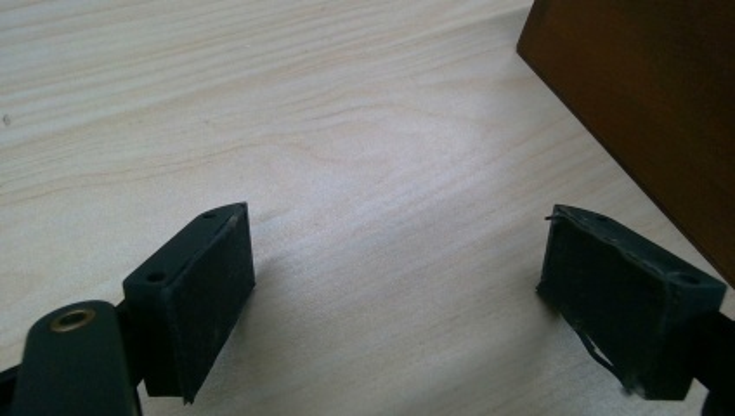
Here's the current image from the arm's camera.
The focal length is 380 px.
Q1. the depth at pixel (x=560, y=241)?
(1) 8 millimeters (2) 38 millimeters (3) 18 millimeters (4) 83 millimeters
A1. 4

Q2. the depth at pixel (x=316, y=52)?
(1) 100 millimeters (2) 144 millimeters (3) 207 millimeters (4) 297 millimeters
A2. 2

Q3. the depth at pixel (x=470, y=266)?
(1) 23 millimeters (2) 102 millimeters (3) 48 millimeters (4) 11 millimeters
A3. 2

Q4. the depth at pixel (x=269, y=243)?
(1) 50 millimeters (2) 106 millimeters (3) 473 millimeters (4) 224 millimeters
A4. 2

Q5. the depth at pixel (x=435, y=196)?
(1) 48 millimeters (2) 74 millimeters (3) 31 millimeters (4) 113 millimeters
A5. 4

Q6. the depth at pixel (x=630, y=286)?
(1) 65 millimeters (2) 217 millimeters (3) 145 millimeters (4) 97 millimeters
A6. 1

